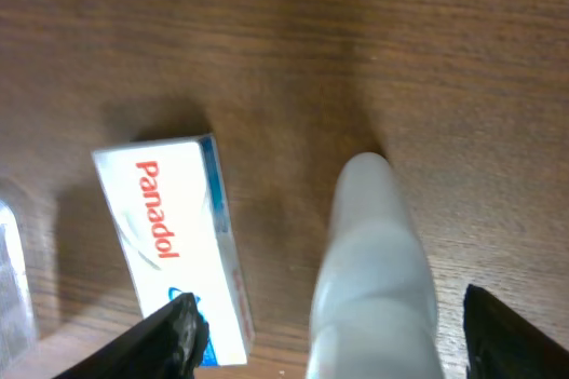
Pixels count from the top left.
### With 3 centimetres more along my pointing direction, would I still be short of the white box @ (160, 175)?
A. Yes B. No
A.

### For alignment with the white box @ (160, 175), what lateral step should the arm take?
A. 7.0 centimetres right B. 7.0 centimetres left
B.

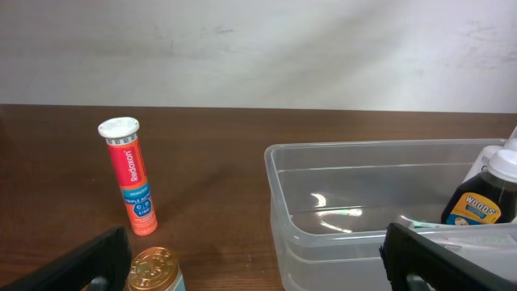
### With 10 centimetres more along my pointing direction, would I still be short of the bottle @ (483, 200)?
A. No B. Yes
B.

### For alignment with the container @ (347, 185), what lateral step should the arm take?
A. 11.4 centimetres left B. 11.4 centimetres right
B.

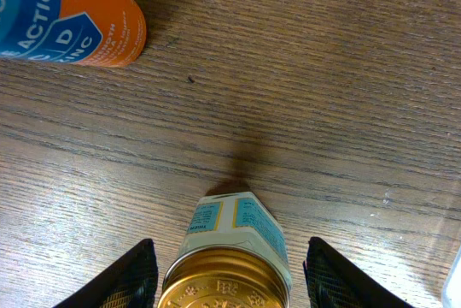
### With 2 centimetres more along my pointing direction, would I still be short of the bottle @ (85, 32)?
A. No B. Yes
A.

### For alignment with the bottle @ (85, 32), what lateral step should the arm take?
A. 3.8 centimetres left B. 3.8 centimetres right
A.

